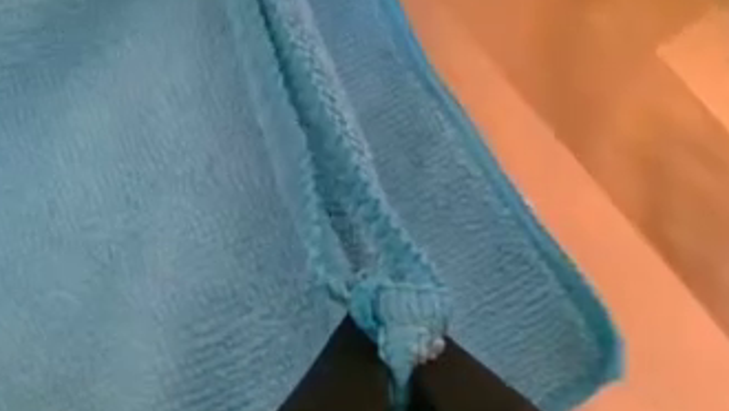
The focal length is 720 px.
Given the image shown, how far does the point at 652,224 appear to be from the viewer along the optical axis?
195 mm

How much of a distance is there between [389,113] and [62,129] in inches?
3.00

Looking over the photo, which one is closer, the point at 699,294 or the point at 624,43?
the point at 699,294

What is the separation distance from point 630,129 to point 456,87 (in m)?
0.05

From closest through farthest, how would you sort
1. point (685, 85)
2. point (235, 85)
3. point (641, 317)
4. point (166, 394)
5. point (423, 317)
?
point (423, 317), point (166, 394), point (235, 85), point (641, 317), point (685, 85)

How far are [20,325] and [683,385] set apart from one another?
153 mm

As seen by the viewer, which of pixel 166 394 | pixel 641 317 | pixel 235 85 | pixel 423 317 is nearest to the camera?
pixel 423 317

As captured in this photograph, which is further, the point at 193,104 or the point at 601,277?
the point at 601,277

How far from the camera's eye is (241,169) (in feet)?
0.51

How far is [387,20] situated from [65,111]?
8.3 cm

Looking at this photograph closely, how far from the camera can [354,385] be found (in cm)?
7.7

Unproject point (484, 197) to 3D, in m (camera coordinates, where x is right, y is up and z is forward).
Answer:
(0.029, 0.002, 0.175)

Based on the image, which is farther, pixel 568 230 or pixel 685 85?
pixel 685 85

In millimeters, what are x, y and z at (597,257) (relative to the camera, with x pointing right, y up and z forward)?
(59, -13, 186)

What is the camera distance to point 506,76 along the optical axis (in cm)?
20.3

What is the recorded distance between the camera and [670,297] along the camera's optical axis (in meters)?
0.19

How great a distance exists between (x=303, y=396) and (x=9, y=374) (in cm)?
9.1

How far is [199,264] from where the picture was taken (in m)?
0.15

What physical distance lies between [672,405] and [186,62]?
0.462ft

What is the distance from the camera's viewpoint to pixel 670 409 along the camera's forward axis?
0.572 ft

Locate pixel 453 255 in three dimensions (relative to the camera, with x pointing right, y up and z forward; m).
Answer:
(0.020, -0.012, 0.168)

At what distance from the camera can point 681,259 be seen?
0.19 meters

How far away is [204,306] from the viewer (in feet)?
0.48
